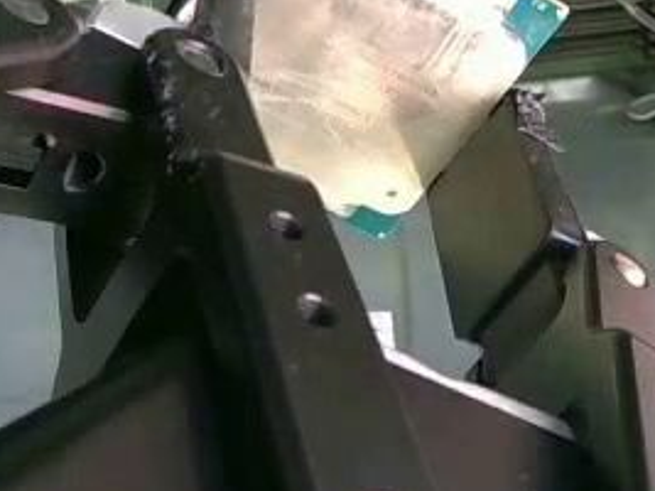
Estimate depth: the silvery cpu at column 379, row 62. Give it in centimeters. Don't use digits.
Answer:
fourteen centimetres
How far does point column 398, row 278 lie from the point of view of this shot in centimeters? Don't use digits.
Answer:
twenty-eight centimetres
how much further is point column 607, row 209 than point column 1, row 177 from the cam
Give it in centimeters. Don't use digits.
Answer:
twenty centimetres
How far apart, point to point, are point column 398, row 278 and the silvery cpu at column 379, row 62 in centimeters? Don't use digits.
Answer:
fourteen centimetres
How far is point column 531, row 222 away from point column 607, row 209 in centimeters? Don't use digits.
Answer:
eighteen centimetres
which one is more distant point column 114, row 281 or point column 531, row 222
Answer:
point column 531, row 222
